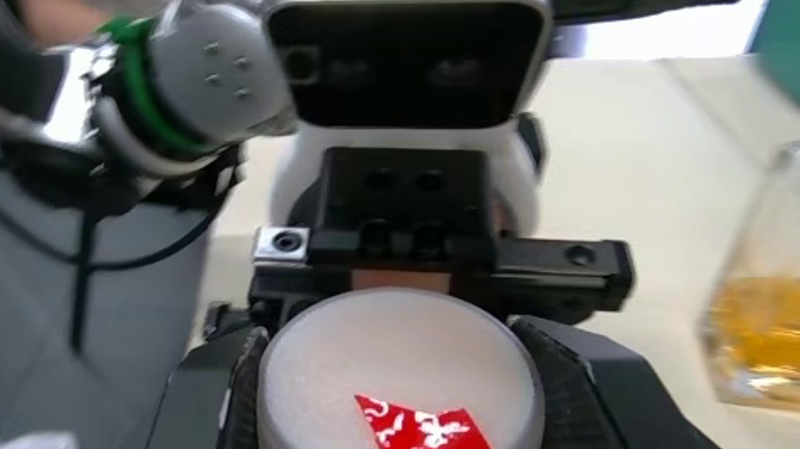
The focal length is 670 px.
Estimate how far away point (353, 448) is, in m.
0.076
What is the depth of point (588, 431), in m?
0.071
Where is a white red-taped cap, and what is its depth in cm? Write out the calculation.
Location: (397, 417)
Endpoints: (259, 426), (542, 426)
Span in pixels = 542 - 259 = 283 px
True span ≈ 3.4 cm
Depth = focal length · true span / span in pixels = 670 · 3.4 / 283 = 8.0 cm
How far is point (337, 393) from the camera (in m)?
0.083
